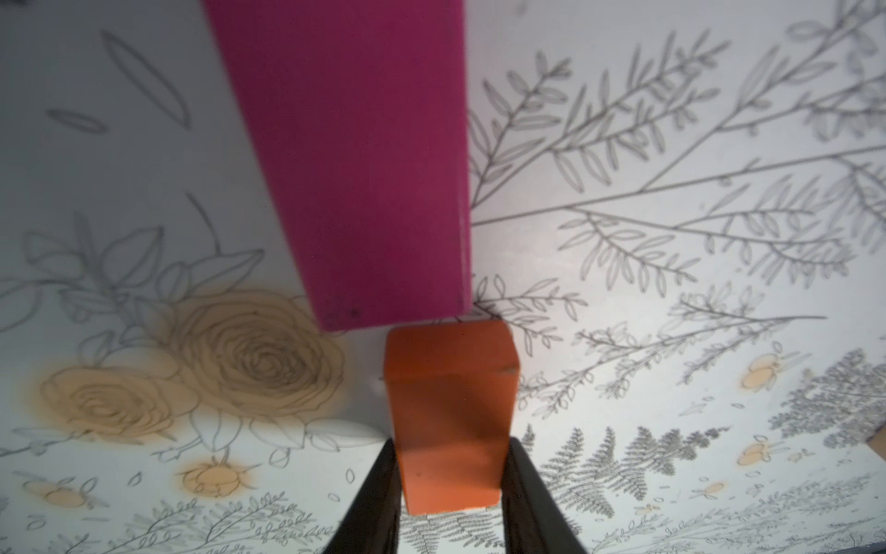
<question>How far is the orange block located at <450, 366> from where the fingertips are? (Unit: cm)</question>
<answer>4.1 cm</answer>
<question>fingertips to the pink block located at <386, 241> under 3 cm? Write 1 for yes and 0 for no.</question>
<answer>0</answer>
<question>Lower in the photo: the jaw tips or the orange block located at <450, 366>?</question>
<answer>the jaw tips</answer>
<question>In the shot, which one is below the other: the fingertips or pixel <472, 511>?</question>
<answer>pixel <472, 511></answer>
